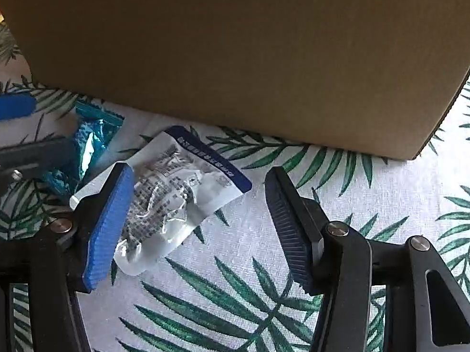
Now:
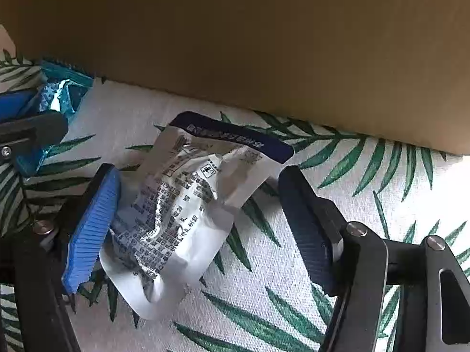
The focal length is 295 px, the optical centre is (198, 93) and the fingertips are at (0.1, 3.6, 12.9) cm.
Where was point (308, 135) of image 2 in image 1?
[258, 143]
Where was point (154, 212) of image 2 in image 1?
[148, 199]
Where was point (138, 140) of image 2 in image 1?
[128, 146]
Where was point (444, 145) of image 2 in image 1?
[383, 151]
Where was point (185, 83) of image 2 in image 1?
[166, 104]
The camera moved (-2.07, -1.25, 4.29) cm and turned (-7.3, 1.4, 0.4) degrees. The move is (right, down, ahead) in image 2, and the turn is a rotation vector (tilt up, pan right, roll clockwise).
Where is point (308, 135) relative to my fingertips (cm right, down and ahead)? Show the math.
Match in image 1: (258, 143)
Lens distortion: too large to triangulate
Estimated depth ≈ 13.4 cm
Right of the camera ≈ 5.3 cm
Down from the camera ≈ 2.0 cm
From the fingertips = (right, down, depth) − fingertips = (5.3, 2.0, 13.4) − (0.1, 3.6, 12.9) = (5.2, -1.6, 0.5) cm
Between the fingers? no
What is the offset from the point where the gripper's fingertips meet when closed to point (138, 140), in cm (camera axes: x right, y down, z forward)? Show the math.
Match in image 1: (128, 146)
Lens distortion: small
With the camera's turn undone = (128, 146) rotated by (7.3, -1.4, -0.4) degrees = (122, 109)
Parallax in y = 109 − 140 = -31 px
Pixels from centre = 109 − 93 = 16 px
Depth = (focal length × move down − pixels from centre × move ahead) / parallax = (295 × (-1.25) − 16 × 4.29) / (-31) = (-368.75 − 68.64) / (-31) = -437.39 / (-31) = 14.1 cm
Right of the camera = (x − centre x) × depth / focal length = (138 − 198) × 14.1 / 295 = -2.9 cm
Down from the camera = (y − centre y) × depth / focal length = (140 − 93) × 14.1 / 295 = 2.2 cm
From the fingertips = (right, down, depth) − fingertips = (-2.9, 2.2, 14.1) − (0.1, 3.6, 12.9) = (-3.0, -1.4, 1.2) cm
Between the fingers? maybe
